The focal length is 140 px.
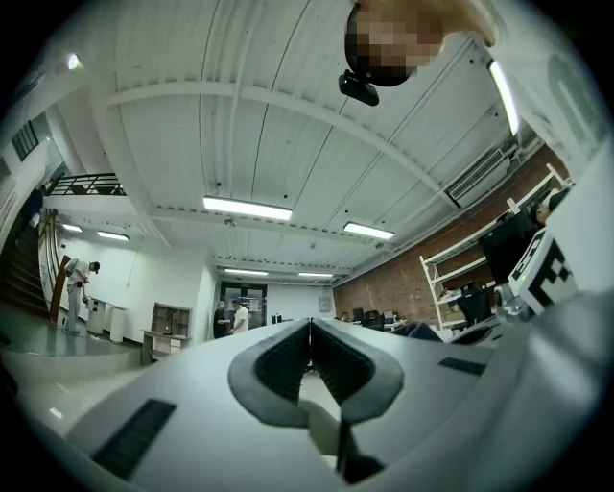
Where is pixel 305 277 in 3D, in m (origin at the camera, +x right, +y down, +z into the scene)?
(-0.064, 1.023, 4.865)

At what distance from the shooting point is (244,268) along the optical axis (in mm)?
4041

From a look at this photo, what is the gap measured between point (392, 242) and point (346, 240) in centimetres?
162.7

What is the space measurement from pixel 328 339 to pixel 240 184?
2.255 m

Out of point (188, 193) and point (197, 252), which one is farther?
point (197, 252)

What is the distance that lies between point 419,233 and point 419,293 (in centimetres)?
149.6

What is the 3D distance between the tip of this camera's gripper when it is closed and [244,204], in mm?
1874

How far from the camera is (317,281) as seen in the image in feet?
16.696

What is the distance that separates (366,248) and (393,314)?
2.007 metres

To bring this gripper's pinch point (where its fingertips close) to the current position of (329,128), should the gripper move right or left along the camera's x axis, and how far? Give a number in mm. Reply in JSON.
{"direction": "right", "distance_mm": 238}

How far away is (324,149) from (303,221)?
55.86 inches

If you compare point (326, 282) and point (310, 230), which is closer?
point (310, 230)

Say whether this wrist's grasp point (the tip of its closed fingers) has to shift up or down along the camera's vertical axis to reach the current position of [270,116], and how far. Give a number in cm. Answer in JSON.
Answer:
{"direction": "up", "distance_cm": 141.3}

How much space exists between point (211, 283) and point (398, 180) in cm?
495.3

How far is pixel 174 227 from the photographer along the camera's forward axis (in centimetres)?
244.8

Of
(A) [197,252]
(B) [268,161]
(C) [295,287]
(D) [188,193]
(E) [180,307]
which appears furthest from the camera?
(C) [295,287]

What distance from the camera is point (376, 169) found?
1824mm

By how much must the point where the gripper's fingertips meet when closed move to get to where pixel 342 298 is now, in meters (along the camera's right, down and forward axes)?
(1.412, 2.046, 5.555)

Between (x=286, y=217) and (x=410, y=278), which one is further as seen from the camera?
(x=410, y=278)

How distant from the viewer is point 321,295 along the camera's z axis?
202.21 inches

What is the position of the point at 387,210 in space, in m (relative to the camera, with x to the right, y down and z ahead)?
(1.580, -0.723, 2.612)

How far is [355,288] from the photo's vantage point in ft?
16.847

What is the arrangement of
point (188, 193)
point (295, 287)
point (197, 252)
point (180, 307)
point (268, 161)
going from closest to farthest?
point (268, 161)
point (188, 193)
point (180, 307)
point (197, 252)
point (295, 287)

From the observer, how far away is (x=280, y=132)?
133.6 cm

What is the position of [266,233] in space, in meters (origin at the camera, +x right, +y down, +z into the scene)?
(-0.892, -0.289, 3.052)

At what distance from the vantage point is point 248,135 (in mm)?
1311

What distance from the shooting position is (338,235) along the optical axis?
3188 mm
